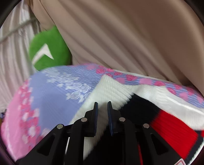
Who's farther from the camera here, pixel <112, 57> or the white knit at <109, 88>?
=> Pixel <112, 57>.
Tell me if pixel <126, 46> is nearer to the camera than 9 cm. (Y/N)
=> N.
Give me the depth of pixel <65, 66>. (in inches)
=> 12.2 in.
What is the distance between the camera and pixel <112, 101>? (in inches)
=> 5.1 in.
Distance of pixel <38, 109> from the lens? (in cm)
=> 18.5 cm.
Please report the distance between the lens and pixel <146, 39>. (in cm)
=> 14.7 cm.
